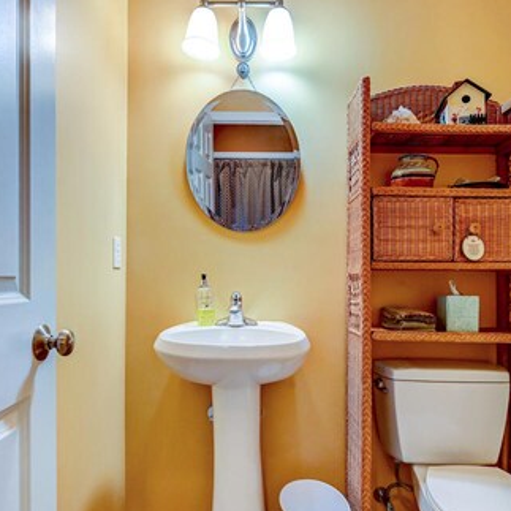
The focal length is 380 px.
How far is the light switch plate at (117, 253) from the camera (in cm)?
144.5
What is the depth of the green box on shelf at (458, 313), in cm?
139.0
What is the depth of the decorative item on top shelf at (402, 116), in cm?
142.4
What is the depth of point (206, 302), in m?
1.52
